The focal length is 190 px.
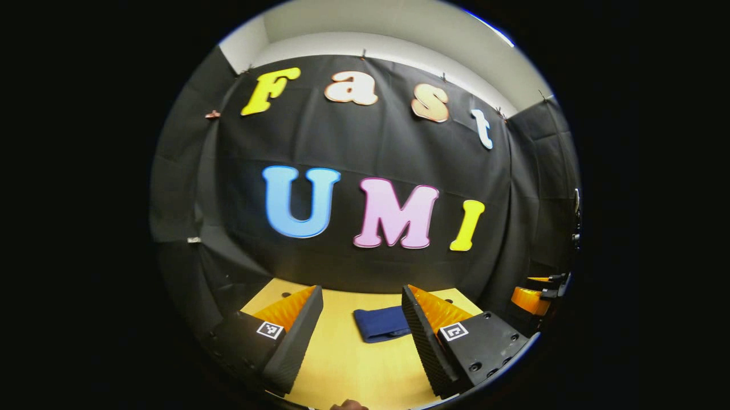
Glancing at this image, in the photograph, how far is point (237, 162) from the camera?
65.3 centimetres

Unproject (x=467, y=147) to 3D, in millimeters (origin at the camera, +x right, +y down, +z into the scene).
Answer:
(515, -344, 758)

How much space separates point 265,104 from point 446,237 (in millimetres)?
1110

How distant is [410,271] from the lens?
79.6 cm

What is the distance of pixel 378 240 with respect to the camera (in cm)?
74.8

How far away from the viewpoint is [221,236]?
26.87 inches

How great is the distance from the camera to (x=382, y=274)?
2.577 feet

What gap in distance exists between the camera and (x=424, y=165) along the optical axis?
0.74 m

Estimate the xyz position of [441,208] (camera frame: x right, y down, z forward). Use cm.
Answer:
(34.6, 0.2, 77.4)

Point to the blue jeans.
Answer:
[380,323]

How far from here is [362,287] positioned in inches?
31.13

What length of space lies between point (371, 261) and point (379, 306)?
266 mm

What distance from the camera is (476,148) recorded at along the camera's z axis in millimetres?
765

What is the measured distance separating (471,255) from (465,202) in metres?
0.33

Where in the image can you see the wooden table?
(353, 364)

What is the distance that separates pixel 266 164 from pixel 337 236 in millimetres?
457
